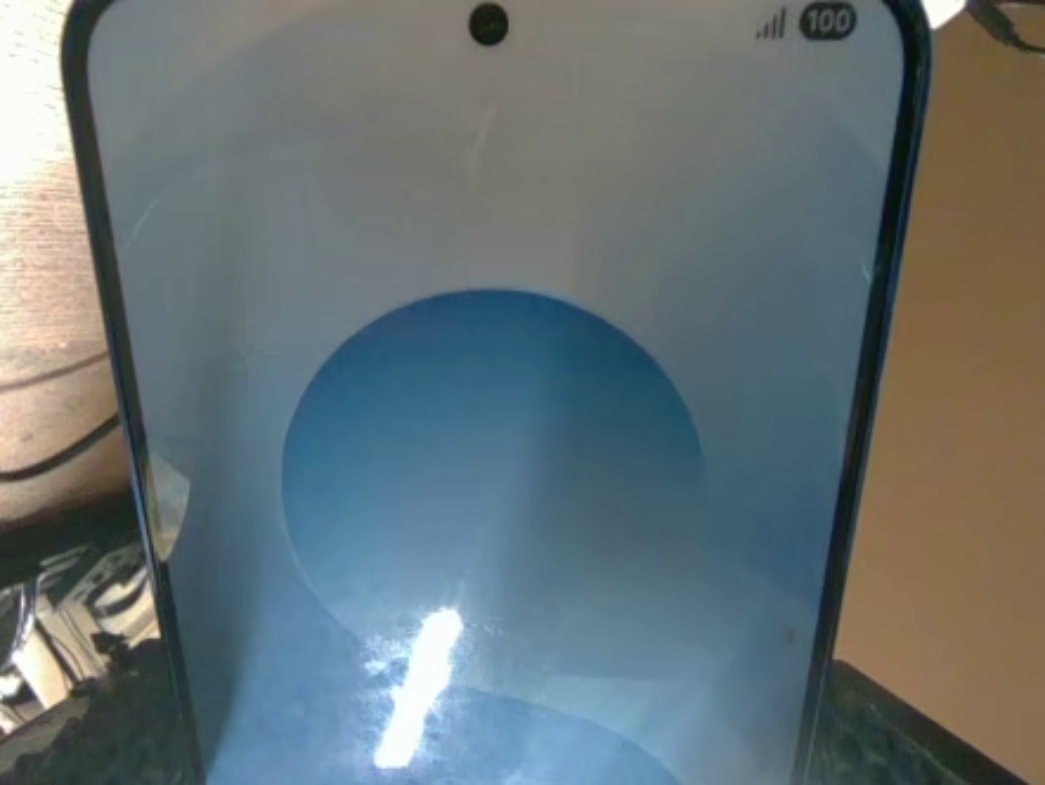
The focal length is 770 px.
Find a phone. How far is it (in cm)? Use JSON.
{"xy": [495, 232], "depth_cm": 7.3}
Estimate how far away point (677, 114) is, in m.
0.069
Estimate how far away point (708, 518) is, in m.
0.083
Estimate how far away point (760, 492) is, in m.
0.082
